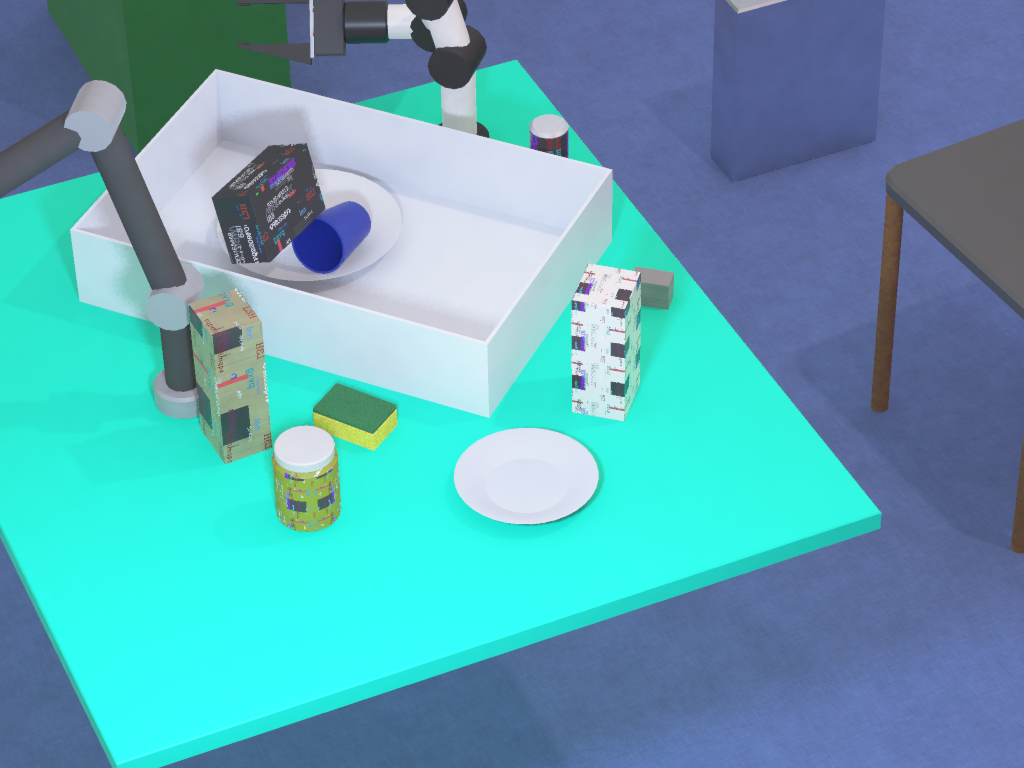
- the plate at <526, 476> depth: 3.99 meters
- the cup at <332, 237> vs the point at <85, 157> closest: the cup at <332, 237>
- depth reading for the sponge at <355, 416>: 4.04 meters
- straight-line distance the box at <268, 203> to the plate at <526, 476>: 0.50 meters
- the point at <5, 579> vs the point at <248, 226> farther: the point at <5, 579>
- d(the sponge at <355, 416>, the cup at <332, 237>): 0.39 meters
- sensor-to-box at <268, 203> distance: 4.15 meters
